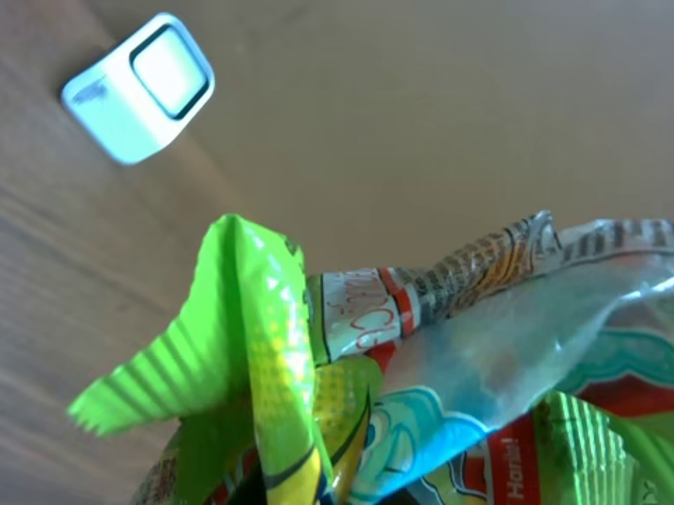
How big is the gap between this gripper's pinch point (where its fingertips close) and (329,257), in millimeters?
685

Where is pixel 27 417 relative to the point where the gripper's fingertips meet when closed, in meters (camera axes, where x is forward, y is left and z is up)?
(0.184, 0.192, -0.070)

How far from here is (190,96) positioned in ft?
1.483

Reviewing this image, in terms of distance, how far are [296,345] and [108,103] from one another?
15.80 inches

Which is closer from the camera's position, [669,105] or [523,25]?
[523,25]

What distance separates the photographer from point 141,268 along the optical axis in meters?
0.421

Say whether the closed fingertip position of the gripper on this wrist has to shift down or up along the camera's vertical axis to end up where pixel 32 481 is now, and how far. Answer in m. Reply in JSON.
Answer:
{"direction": "down", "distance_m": 0.106}

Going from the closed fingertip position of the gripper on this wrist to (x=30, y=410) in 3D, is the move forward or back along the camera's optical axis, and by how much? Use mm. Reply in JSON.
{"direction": "forward", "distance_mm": 187}

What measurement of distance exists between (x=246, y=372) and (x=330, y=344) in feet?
0.055

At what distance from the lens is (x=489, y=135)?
628 millimetres

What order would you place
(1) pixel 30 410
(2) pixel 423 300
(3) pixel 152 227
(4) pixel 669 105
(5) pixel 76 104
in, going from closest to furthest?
(2) pixel 423 300
(1) pixel 30 410
(5) pixel 76 104
(3) pixel 152 227
(4) pixel 669 105

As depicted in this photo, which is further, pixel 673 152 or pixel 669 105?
pixel 673 152

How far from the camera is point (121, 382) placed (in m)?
0.068

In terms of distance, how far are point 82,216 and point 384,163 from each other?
0.404 metres

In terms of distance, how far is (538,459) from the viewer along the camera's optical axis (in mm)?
86

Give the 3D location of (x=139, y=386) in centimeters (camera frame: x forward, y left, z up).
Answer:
(6.9, 3.1, -2.1)

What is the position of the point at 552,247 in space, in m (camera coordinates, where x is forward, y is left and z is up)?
(0.090, -0.042, 0.001)

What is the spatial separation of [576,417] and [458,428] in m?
0.031

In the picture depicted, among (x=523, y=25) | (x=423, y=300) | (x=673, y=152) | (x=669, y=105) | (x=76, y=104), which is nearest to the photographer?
(x=423, y=300)

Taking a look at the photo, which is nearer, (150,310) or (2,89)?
(2,89)

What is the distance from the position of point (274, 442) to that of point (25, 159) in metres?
0.374

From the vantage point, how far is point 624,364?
3.16 inches

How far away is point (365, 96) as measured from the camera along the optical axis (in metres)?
0.575

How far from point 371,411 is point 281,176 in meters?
0.595

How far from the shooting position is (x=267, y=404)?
67 mm

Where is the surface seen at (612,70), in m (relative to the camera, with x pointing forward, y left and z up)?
(0.566, -0.339, 0.224)

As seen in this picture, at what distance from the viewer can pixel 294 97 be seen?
569 mm
